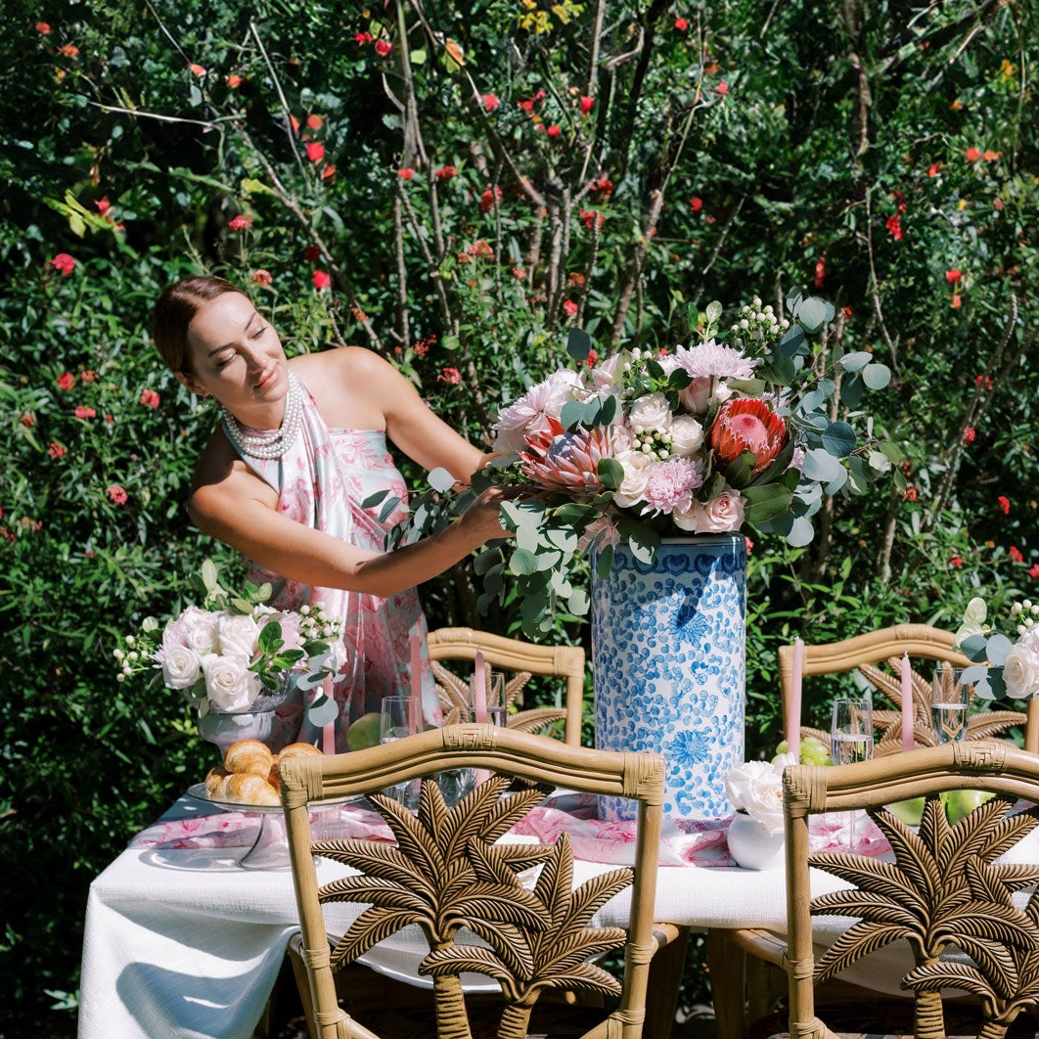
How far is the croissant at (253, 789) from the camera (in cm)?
268.2
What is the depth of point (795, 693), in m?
2.756
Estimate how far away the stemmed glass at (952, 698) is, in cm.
267.8
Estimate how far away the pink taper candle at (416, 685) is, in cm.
270.1
